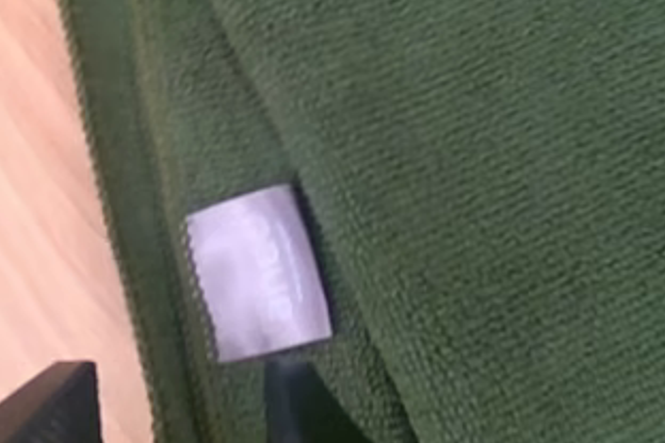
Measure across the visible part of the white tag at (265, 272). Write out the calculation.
Physical span ~ 2.4 cm
Opposite edges: (201, 291), (317, 258)
Span in the image = sqrt((317 - 201)**2 + (291 - 258)**2) = 121 px
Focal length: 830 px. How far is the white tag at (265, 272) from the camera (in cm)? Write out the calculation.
Depth = focal length * physical span / span in the image = 830 * 2.4 / 121 = 16.5 cm
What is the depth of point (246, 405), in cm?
15.7
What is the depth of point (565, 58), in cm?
16.3
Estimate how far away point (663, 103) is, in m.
0.160
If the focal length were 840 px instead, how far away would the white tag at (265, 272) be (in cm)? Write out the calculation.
Depth = focal length * physical span / span in the image = 840 * 2.4 / 121 = 16.7 cm
